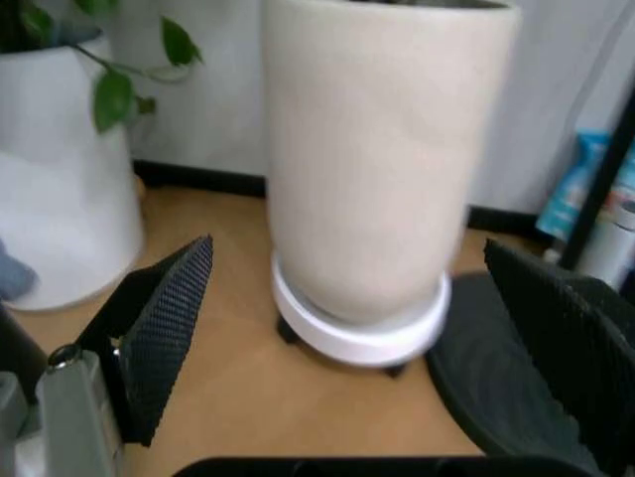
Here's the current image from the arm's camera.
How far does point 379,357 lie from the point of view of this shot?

58.4cm

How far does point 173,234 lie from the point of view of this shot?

95.3cm

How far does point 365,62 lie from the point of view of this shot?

37.9cm

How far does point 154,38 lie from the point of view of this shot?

94.9cm

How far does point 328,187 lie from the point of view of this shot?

46.5cm

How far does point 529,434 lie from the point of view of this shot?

52.8cm

